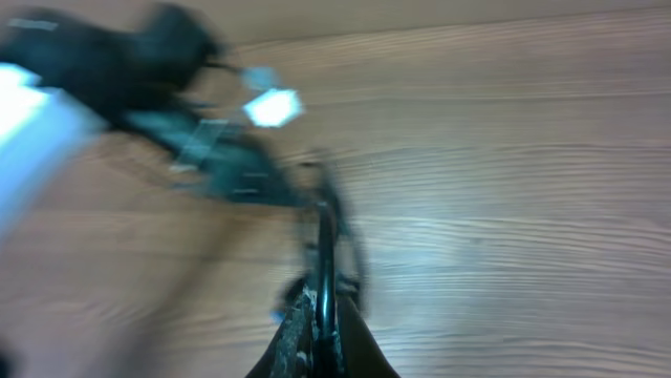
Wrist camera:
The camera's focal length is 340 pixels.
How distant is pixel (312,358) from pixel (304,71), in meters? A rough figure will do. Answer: Roughly 0.66 m.
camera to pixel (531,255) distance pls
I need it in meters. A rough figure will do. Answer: That's 0.48 m.
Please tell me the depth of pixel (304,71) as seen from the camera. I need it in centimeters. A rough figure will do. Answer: I'd estimate 67 cm.
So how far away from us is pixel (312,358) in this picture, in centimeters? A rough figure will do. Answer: The depth is 6 cm.
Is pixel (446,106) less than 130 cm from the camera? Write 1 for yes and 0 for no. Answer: 1
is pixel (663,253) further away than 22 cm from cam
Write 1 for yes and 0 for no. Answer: 1
